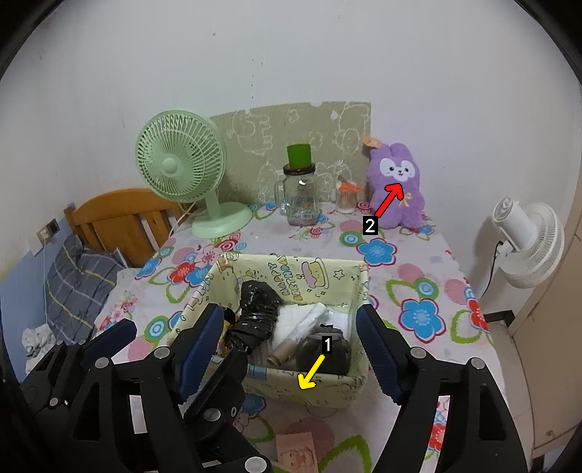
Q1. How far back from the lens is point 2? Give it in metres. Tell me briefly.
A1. Looks like 0.451 metres.

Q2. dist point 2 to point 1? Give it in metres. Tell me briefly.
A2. It's about 0.453 metres.

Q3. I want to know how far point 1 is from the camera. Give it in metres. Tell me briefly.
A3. I'd say 0.162 metres.

